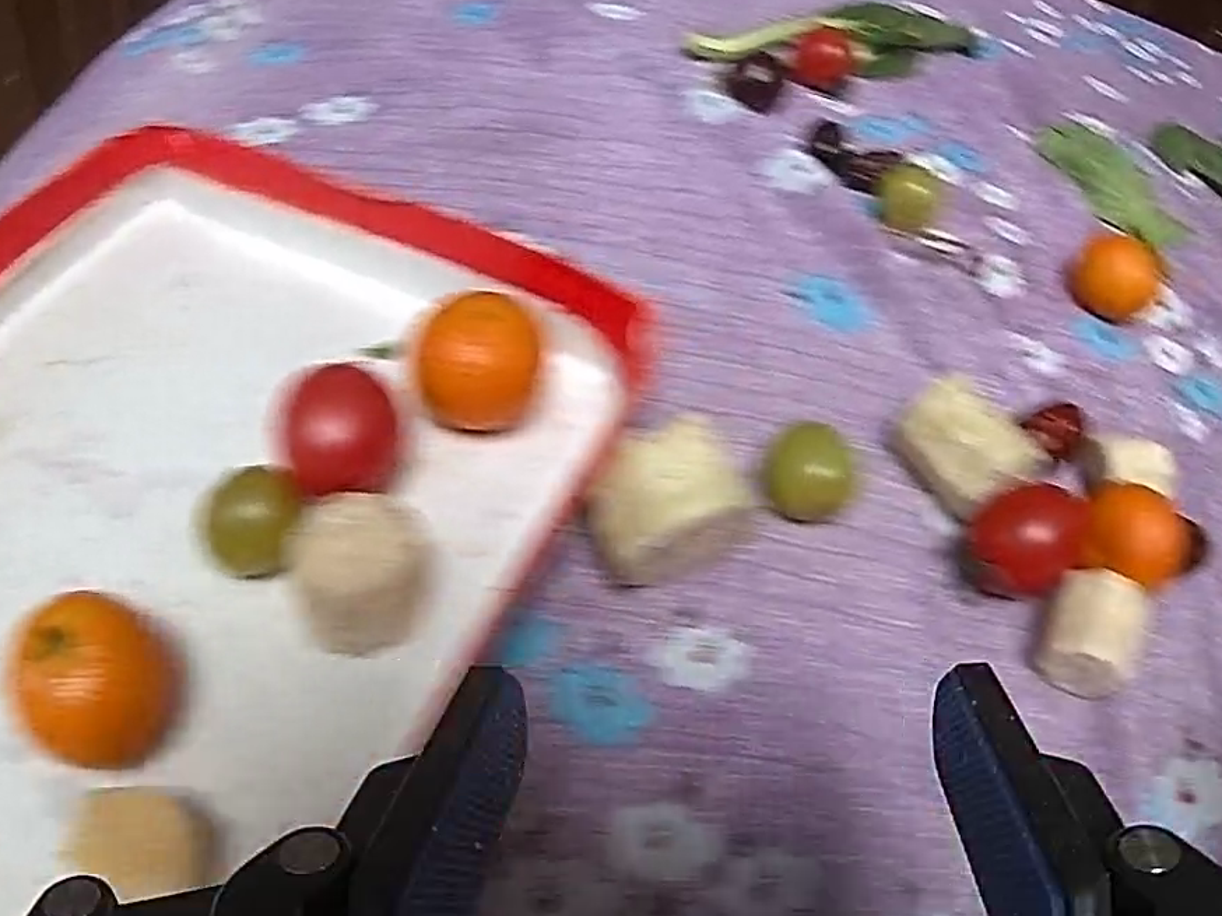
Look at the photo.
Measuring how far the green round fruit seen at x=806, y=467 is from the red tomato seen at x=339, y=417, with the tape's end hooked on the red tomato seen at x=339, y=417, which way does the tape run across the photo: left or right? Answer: right
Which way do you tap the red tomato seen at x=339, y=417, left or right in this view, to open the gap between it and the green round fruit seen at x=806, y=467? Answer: left
